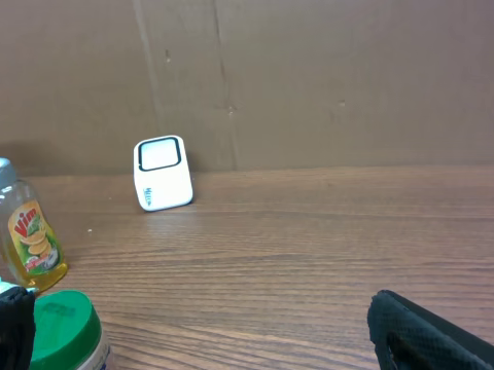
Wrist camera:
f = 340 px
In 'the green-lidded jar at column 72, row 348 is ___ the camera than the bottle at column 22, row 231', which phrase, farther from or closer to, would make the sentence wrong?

farther from

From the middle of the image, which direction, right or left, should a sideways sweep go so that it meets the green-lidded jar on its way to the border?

left

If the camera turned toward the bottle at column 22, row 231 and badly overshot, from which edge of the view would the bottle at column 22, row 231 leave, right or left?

right

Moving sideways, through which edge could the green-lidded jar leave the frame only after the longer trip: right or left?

right

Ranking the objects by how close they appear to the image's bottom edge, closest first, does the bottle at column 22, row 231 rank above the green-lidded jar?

no

